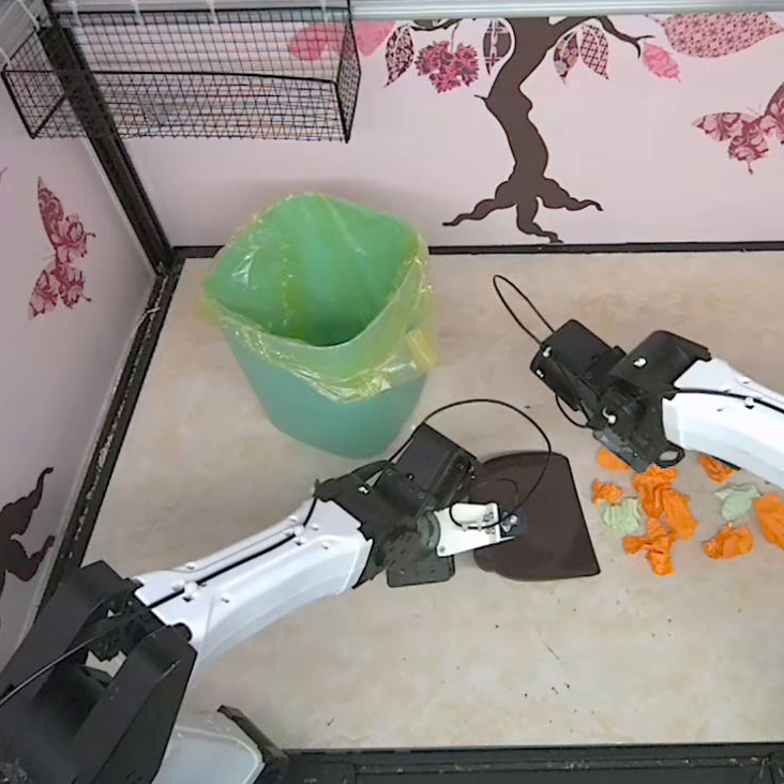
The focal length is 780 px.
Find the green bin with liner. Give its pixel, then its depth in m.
(323, 305), 1.075 m
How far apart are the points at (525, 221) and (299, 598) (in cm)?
79.4
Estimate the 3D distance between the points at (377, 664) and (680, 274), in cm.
71.1
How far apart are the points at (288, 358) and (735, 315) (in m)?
0.690
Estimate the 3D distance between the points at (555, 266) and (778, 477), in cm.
70.9
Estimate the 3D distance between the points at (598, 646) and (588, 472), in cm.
21.1
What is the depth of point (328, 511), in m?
0.605
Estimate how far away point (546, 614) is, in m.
0.879
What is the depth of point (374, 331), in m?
0.805
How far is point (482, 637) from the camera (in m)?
0.859
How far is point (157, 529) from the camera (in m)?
0.940
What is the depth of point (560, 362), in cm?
69.6
